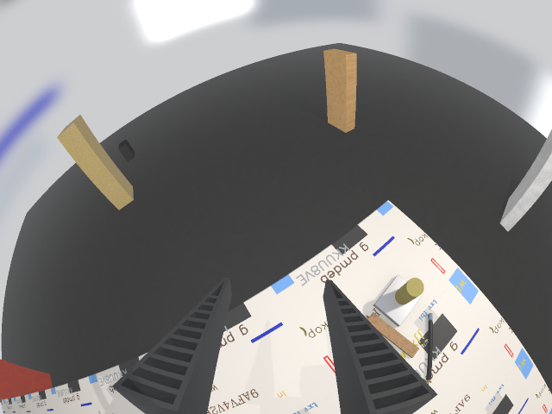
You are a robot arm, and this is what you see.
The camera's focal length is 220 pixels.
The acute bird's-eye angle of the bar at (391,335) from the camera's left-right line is 48°.
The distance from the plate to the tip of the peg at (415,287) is 5 cm.
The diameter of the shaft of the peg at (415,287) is 3 cm.
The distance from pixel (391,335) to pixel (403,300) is 5 cm.
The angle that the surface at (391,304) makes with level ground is 0°.
